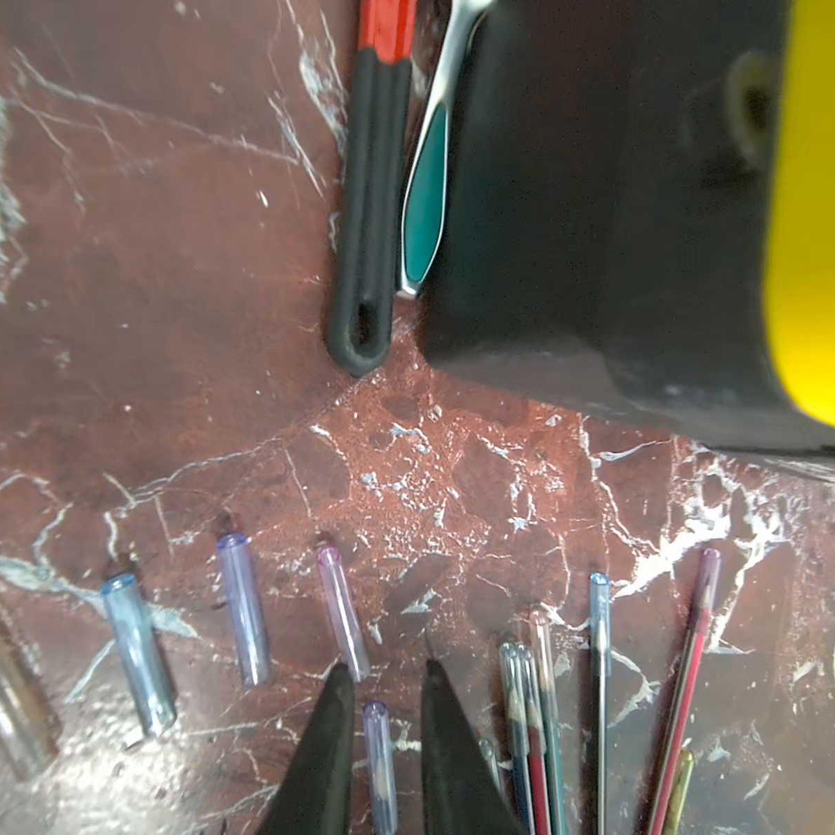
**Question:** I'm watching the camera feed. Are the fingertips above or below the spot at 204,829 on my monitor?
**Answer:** above

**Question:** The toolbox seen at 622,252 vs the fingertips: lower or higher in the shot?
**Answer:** higher

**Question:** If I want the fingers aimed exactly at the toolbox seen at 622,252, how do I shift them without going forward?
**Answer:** right by 45 mm; up by 74 mm

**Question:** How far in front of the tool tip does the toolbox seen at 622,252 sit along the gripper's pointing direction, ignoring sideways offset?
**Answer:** roughly 31 mm

